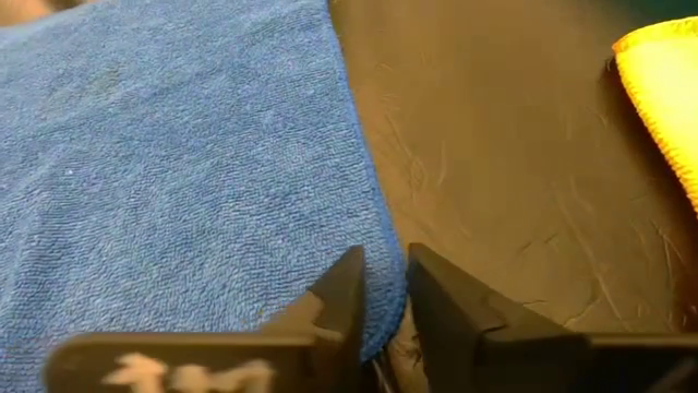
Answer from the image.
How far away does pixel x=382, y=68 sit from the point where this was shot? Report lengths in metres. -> ~0.13 metres
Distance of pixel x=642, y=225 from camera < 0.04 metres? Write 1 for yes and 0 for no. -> 0
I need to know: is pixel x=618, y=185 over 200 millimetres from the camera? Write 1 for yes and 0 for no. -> 0
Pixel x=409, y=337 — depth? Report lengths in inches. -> ~3 inches
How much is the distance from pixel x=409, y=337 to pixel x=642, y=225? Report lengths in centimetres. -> ~7 centimetres
